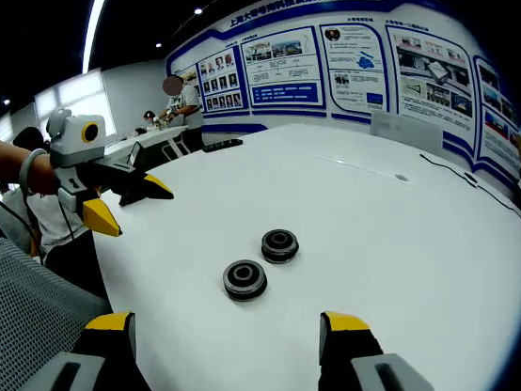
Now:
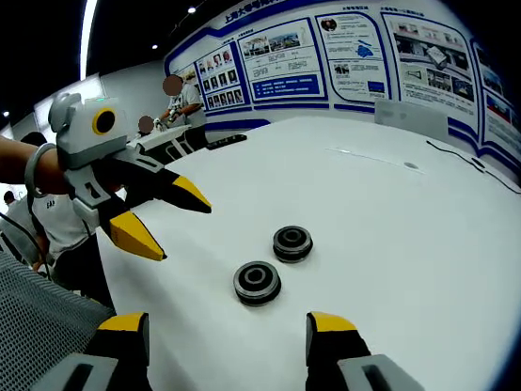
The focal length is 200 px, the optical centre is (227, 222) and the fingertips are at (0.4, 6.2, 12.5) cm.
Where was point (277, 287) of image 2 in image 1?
[263, 284]
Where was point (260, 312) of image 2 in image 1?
[248, 307]
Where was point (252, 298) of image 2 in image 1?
[240, 293]
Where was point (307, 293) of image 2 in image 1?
[294, 291]
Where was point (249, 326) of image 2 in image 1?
[237, 321]
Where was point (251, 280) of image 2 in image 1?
[239, 277]
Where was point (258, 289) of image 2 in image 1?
[245, 285]
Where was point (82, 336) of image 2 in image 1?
[76, 324]
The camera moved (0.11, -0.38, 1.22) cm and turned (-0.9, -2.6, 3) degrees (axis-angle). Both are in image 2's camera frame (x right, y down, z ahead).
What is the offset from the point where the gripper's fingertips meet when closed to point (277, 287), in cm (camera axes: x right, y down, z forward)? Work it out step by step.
Same point in image 1: (263, 284)
Lens distortion: small
Corrected for the turn = (263, 284) rotated by (0.9, 2.6, -3) degrees = (275, 279)
Parallax in y = 279 − 287 = -8 px, too small to triangulate
Estimated depth ≈ 16.8 cm
Right of the camera ≈ 4.4 cm
Down from the camera ≈ 5.8 cm
From the fingertips = (right, down, depth) − fingertips = (4.4, 5.8, 16.8) − (0.4, 6.2, 12.5) = (4.0, -0.4, 4.3) cm
Between the fingers? no
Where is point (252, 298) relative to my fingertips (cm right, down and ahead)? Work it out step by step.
Same point in image 1: (240, 293)
Lens distortion: small
Corrected for the turn = (240, 293) rotated by (0.9, 2.6, -3) degrees = (253, 289)
Parallax in y = 289 − 298 = -9 px, too small to triangulate
Estimated depth ≈ 16.1 cm
Right of the camera ≈ 2.1 cm
Down from the camera ≈ 6.5 cm
From the fingertips = (right, down, depth) − fingertips = (2.1, 6.5, 16.1) − (0.4, 6.2, 12.5) = (1.7, 0.3, 3.6) cm
Between the fingers? no
